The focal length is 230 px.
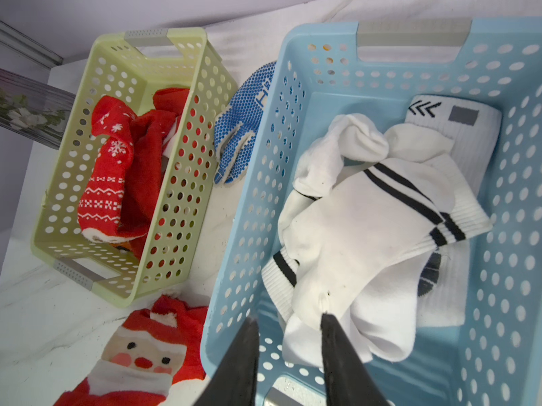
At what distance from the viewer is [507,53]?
154 millimetres

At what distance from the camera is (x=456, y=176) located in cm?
18.4

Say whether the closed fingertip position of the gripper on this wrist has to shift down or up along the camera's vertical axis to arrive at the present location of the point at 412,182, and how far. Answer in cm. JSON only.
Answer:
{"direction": "up", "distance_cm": 6.4}

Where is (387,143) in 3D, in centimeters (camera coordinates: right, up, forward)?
(11.3, 5.4, 21.2)

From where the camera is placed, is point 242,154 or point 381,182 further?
point 242,154

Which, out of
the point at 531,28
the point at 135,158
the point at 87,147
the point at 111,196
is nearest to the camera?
the point at 531,28

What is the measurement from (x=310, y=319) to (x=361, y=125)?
170 millimetres

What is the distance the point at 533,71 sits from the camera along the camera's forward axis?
0.156m

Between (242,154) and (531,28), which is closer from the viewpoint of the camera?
(531,28)

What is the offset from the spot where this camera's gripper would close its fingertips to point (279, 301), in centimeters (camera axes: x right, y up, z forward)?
(0.1, -4.3, 13.3)

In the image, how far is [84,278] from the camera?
275 mm

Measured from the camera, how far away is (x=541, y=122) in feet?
0.477

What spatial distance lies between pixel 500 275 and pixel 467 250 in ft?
0.089

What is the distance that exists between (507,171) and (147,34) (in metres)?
0.407

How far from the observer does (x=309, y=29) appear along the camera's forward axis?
7.76 inches

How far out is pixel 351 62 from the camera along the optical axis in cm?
21.2

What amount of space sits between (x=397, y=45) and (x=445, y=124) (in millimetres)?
84

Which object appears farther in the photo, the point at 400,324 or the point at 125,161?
the point at 125,161

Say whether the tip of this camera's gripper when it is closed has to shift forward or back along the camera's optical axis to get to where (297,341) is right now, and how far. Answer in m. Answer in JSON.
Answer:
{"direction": "forward", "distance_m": 0.104}

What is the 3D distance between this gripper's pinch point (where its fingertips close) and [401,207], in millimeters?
125

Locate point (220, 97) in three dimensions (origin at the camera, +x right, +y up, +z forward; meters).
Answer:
(-0.064, 0.127, 0.297)

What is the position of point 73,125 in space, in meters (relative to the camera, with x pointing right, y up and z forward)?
(-0.275, 0.102, 0.338)

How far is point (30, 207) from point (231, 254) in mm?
550

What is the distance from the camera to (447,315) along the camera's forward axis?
16.4 centimetres

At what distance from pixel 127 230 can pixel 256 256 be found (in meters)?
0.155

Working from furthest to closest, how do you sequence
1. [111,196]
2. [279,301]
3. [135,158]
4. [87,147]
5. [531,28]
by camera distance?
1. [87,147]
2. [135,158]
3. [111,196]
4. [279,301]
5. [531,28]

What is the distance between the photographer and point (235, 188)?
12.14 inches
